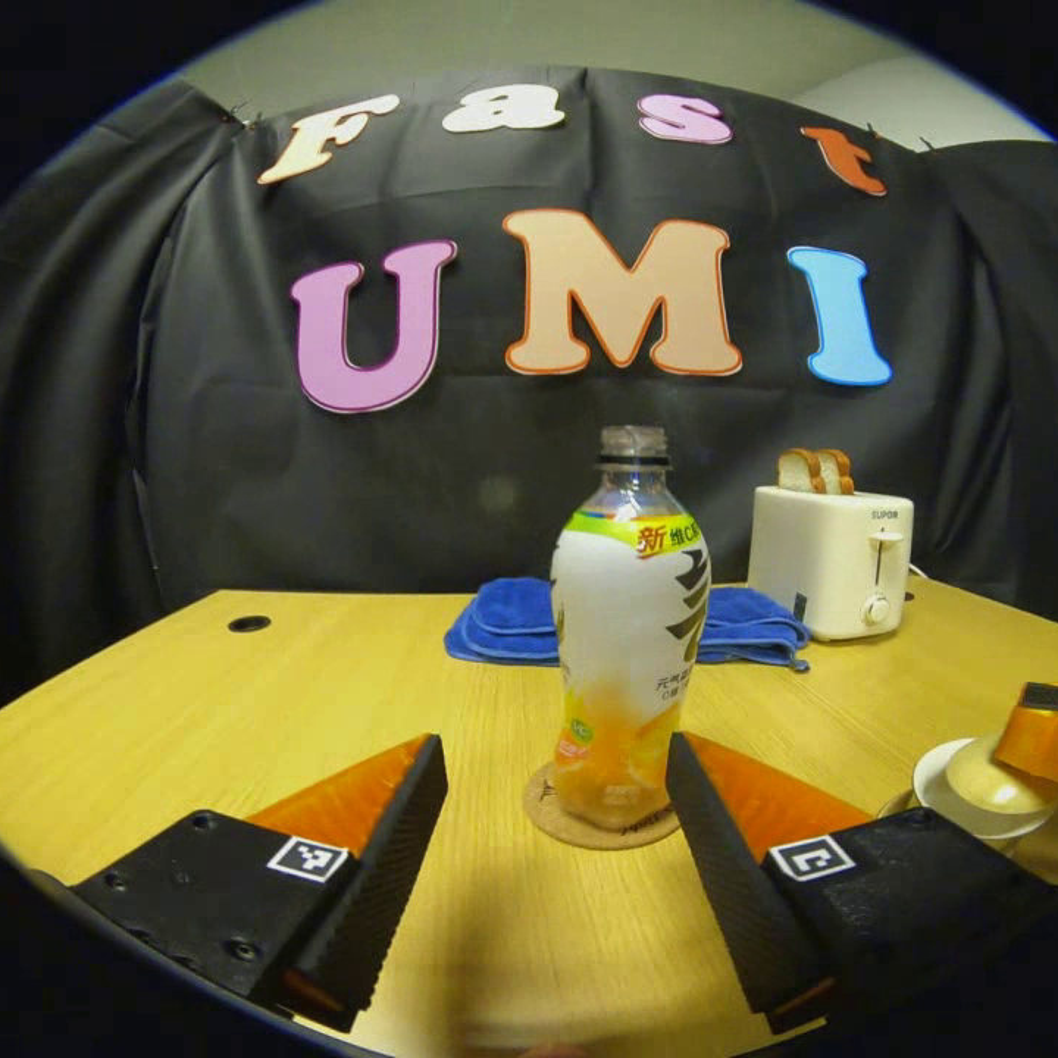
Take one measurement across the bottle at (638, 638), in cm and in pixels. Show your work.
Real size ≈ 5.1 cm
Edges: (555, 630), (698, 645)
Size in the image = √((698 - 555)² + (645 - 630)²) = 144 px
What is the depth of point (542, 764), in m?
0.248
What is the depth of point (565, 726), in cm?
18.0
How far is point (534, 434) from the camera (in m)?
0.638
